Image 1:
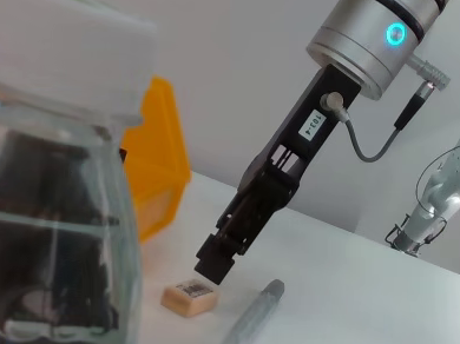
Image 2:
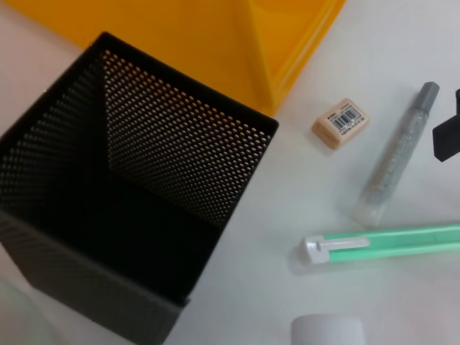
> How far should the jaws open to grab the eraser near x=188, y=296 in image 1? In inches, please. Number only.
1.3
